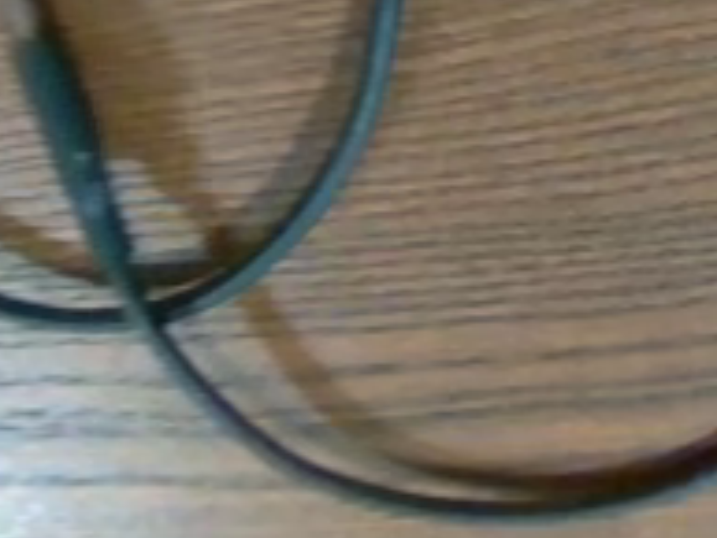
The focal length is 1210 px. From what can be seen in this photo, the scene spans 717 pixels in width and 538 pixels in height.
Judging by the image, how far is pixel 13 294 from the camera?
0.20 m

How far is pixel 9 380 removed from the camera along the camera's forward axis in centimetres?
21.3

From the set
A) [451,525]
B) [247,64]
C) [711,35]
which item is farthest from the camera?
[451,525]

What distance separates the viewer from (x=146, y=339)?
195 mm

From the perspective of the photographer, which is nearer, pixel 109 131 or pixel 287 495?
pixel 109 131

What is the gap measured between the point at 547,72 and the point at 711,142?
0.078 feet

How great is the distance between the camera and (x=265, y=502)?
209 mm

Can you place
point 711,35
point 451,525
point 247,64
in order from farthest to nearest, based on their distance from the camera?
1. point 451,525
2. point 247,64
3. point 711,35

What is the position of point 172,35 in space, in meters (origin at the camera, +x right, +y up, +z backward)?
(-0.027, 0.034, -0.173)

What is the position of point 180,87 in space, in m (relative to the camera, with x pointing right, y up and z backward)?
(-0.026, 0.027, -0.177)

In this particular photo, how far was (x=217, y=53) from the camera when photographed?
0.17 m

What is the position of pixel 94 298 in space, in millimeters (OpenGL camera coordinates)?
(-42, -4, -199)

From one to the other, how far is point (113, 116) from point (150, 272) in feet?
0.09

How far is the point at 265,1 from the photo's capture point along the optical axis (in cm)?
16.7

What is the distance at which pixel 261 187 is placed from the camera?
18.0cm

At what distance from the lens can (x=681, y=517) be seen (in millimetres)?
186

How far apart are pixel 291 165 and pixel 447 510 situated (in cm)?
6.2

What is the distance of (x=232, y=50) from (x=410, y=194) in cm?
3.3

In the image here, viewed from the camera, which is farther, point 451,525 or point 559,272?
point 451,525

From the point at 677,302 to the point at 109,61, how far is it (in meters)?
0.09

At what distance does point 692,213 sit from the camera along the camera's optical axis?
0.16m

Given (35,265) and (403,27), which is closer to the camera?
(403,27)

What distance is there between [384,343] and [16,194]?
63 mm
